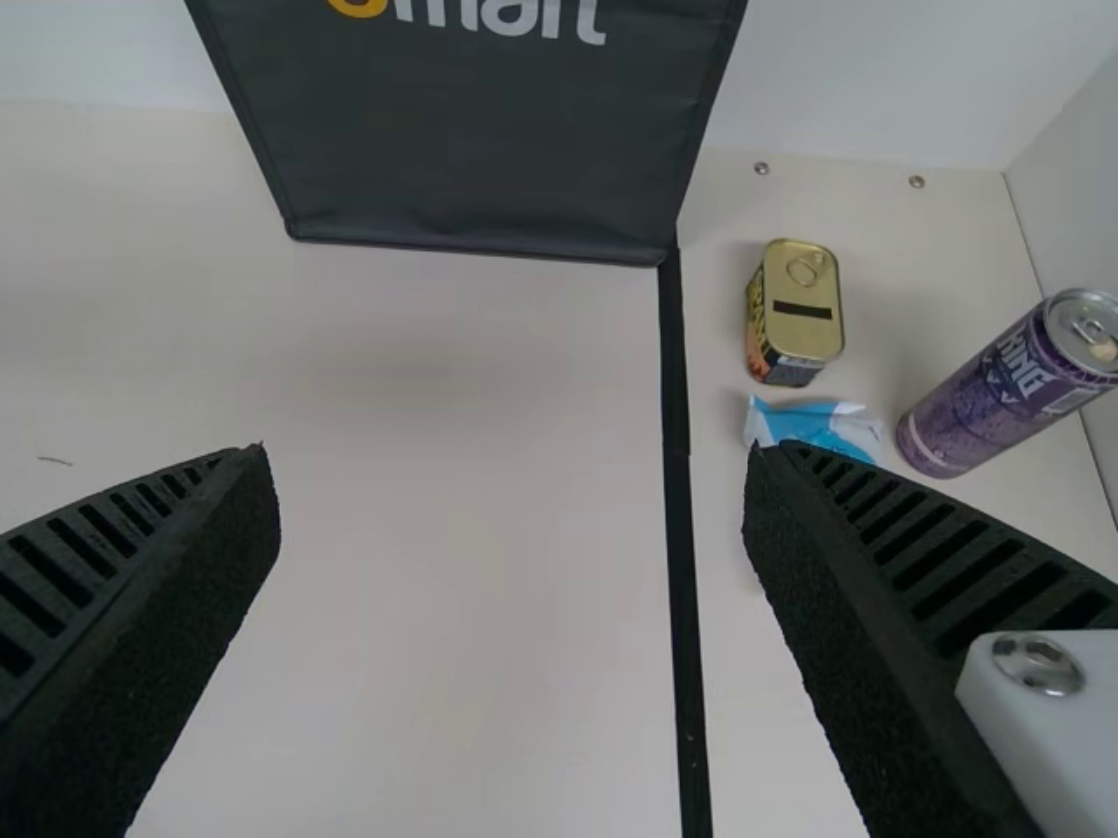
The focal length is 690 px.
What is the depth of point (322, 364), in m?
0.482
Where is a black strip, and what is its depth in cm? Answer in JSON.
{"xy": [673, 353], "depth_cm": 50.7}
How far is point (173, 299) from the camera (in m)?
0.496
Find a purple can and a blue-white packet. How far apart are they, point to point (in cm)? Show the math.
Purple can: pixel (1054, 362), depth ≈ 35.3 cm
Blue-white packet: pixel (835, 426), depth ≈ 43.7 cm
Difference across the image ≈ 8.8 cm
Depth difference = 43.7 - 35.3 = 8.4 cm
Straight-line distance = √(difference across the image² + depth difference²) = √(8.8² + 8.4²) = 12.2 cm
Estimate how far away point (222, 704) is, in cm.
38.6
